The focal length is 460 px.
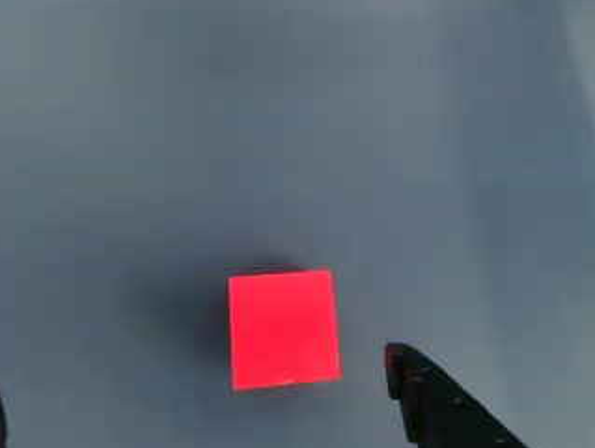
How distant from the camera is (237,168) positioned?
0.209 m

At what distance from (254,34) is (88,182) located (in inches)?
4.07

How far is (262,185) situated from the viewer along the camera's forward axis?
21.0 centimetres

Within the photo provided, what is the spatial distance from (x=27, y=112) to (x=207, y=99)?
80 millimetres

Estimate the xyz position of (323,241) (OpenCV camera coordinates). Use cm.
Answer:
(1.2, 0.8, 20.9)

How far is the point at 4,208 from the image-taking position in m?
0.197

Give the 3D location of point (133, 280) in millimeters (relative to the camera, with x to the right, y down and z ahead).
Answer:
(-70, 24, 199)

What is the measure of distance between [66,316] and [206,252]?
6.1cm

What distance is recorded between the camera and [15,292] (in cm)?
19.5

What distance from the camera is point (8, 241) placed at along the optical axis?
19.6 centimetres

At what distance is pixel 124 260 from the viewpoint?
0.655ft

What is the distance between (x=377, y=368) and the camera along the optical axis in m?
0.204

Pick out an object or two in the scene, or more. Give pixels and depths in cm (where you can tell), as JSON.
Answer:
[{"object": "dark blue cloth", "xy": [332, 43], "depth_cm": 21.9}, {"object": "red cube", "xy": [286, 327]}]

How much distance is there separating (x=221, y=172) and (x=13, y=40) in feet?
0.372

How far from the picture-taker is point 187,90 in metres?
0.210
